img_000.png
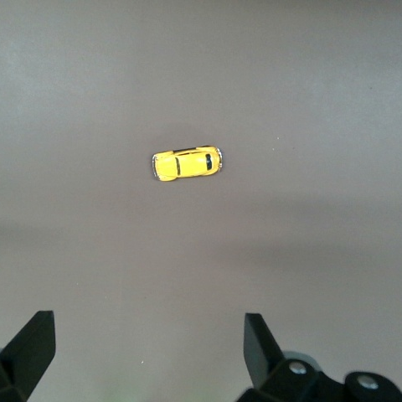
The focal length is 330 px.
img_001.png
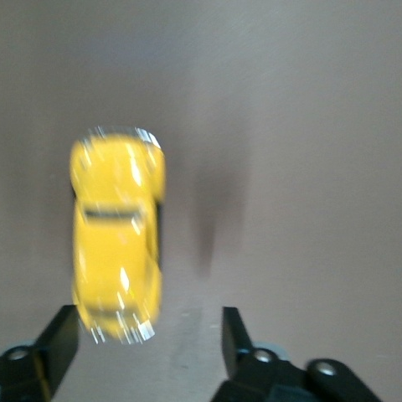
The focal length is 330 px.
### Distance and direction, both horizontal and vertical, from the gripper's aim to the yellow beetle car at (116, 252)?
In the plane at right angles to the fingers, the tool must move to align with the yellow beetle car at (116, 252) by 1.3 cm to the left and 4.2 cm up.

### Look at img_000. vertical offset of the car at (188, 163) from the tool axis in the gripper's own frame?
The gripper-frame vertical offset from the gripper line to the car at (188, 163) comes out to 7.9 cm up.

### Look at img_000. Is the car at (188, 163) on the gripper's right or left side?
To reach the car at (188, 163), the hand has to go right.

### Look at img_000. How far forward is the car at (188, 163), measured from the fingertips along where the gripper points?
Looking down the gripper's axis, the fingertips are behind the car at (188, 163) by 36.2 cm.

